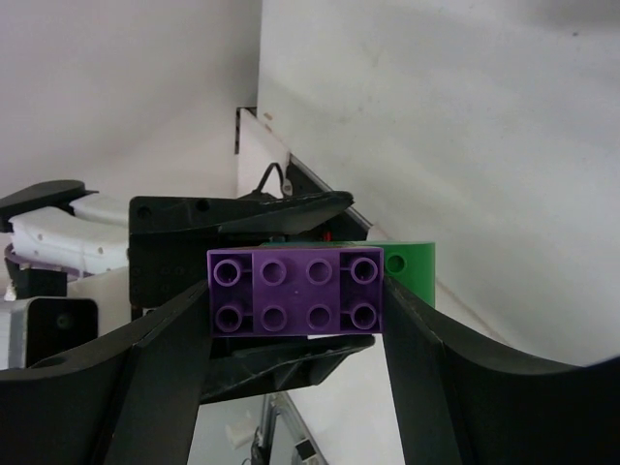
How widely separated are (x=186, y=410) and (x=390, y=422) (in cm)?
43.1

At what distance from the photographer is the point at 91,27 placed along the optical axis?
0.532 meters

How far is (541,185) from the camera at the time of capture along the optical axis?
0.259 metres

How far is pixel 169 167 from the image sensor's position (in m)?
0.706

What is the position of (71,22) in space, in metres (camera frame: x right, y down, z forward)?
(-0.330, -0.291, 0.518)

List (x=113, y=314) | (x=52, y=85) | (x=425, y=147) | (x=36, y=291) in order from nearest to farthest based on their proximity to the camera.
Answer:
(x=36, y=291), (x=113, y=314), (x=425, y=147), (x=52, y=85)

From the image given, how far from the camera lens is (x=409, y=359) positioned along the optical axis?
0.102 metres

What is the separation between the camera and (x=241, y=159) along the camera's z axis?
748mm

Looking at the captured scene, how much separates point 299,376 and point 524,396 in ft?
0.612

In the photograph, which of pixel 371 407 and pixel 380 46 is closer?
pixel 380 46

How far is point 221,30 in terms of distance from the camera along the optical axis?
61.8cm

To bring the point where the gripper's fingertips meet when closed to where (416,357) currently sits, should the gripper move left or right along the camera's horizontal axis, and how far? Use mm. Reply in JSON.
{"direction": "right", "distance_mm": 31}

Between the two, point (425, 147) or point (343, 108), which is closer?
point (425, 147)

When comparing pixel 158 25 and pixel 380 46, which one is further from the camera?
pixel 158 25

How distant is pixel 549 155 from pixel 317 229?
0.943ft

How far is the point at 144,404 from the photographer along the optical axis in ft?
0.273

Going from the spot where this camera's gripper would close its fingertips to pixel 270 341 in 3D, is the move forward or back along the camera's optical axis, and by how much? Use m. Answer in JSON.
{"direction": "forward", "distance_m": 0.042}

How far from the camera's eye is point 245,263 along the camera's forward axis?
137 mm

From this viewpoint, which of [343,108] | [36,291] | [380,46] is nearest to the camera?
[36,291]

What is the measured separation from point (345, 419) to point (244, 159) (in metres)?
0.487

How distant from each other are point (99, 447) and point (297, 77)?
1.661 feet

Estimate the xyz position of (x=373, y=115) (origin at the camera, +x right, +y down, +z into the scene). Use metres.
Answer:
(0.063, -0.123, 0.394)

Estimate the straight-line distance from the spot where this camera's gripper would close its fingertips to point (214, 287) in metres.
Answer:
0.032

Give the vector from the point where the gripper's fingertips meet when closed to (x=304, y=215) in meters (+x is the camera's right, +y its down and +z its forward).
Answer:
(0.002, -0.029, 0.041)

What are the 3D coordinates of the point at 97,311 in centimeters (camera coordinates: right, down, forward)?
(-11.9, 4.2, 21.0)

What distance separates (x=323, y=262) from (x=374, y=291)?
0.022m

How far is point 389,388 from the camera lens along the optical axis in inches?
18.23
